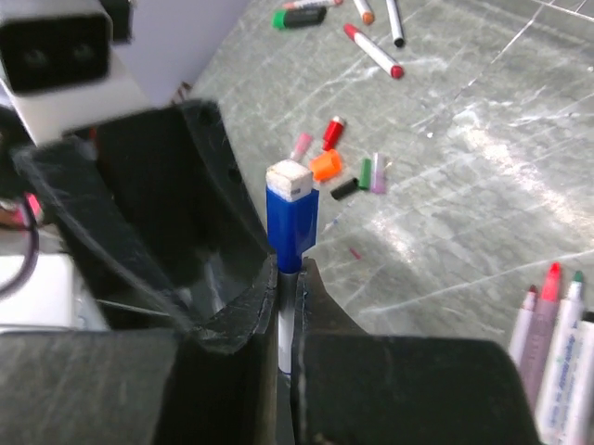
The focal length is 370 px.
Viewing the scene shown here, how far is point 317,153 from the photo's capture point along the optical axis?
429mm

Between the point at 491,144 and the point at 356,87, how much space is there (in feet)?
0.578

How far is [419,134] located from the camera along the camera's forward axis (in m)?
0.342

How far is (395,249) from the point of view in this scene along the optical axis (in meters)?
0.326

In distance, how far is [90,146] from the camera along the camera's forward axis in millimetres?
160

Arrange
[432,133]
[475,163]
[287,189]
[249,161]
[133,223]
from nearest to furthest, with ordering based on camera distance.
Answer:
1. [287,189]
2. [133,223]
3. [475,163]
4. [432,133]
5. [249,161]

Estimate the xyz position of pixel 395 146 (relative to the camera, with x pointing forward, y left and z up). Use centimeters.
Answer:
(35.6, -9.0, 7.3)

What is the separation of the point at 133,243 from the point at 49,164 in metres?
0.044

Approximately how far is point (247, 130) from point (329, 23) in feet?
0.612

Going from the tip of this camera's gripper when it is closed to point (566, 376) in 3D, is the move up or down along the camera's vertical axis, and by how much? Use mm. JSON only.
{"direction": "down", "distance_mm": 74}

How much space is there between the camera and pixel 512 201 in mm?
270

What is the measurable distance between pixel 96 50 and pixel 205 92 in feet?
1.844

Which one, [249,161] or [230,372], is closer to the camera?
[230,372]

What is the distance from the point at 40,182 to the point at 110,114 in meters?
0.054

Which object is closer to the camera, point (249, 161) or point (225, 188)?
point (225, 188)

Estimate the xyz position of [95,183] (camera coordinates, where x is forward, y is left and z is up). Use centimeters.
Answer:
(15.3, 8.8, 1.6)

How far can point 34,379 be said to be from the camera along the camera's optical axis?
0.103 feet

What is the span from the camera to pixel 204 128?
185mm

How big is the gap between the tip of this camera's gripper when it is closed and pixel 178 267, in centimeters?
8.2

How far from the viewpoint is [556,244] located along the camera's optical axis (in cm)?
24.4

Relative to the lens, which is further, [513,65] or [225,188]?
[513,65]

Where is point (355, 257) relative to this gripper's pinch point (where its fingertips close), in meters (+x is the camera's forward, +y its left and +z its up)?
(0.204, -0.055, -0.017)

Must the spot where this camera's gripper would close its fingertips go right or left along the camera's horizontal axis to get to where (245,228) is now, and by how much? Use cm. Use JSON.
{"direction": "left", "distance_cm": 2.3}

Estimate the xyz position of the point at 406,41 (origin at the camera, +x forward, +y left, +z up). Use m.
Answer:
(0.382, -0.109, 0.189)

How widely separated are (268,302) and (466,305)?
0.737 feet

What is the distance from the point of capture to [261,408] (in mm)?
66

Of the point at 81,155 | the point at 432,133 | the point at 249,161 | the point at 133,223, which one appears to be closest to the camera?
the point at 81,155
